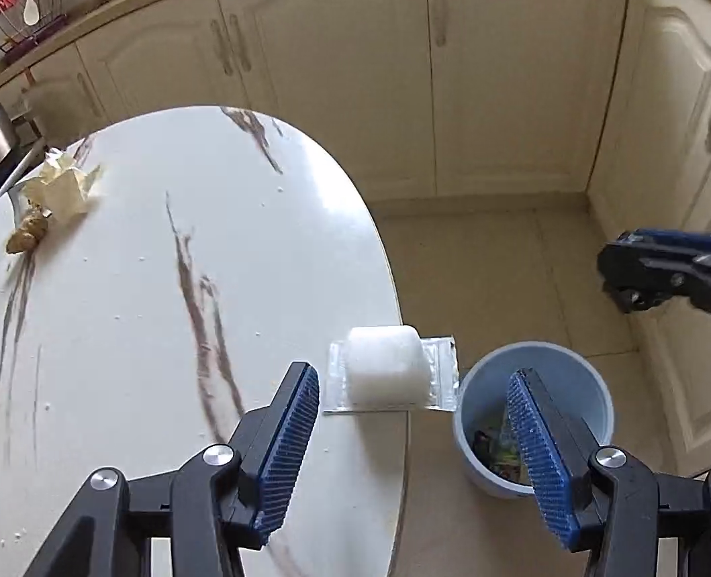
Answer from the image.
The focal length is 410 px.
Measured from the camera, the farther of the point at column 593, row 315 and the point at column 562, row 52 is the point at column 593, row 315.
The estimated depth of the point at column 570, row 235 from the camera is 109 cm.
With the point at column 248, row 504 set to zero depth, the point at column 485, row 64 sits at 74 cm.
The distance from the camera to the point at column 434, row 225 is 120 cm.
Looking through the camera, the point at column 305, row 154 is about 32 cm away.
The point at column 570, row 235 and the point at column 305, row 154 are 101 cm apart.
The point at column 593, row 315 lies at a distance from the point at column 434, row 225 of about 51 cm.
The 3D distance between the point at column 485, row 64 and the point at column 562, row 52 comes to 18 cm.
